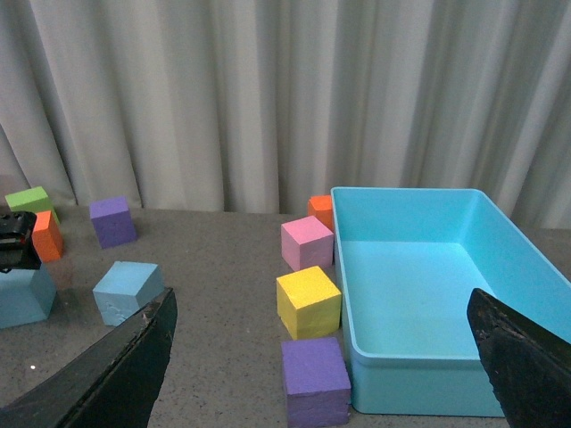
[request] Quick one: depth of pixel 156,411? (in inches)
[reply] It's 14.2 in away.
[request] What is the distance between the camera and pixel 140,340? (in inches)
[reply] 3.1 in.
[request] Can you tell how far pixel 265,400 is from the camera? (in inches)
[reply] Looks like 14.6 in.
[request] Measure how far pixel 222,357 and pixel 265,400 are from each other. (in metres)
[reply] It's about 0.077 m.
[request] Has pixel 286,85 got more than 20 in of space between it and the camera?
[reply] Yep
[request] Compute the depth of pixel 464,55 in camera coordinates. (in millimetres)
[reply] That's 601 mm.
